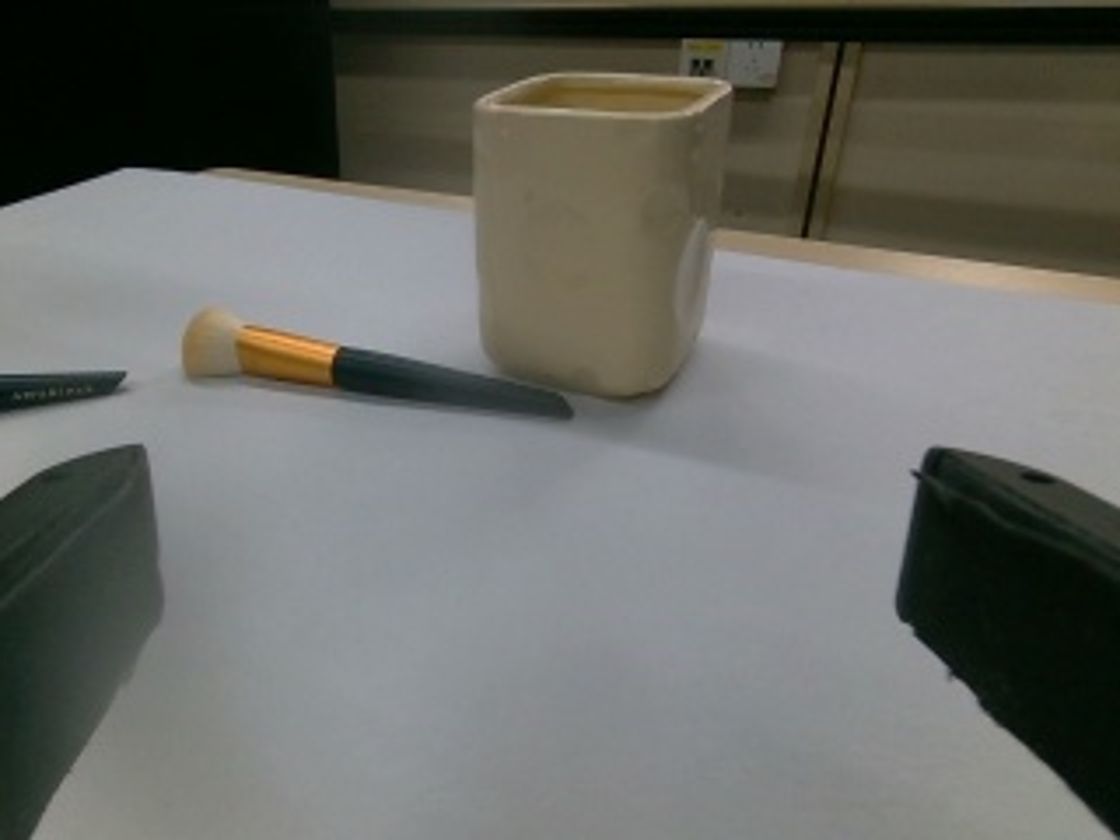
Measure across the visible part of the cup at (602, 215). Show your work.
Physical size: about 13.4 cm
Edge pixels: (602, 75), (602, 393)
Size in pixels = 393 - 75 = 318 px
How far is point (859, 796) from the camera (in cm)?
16.1
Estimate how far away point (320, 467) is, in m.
0.274
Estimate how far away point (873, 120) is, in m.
1.298
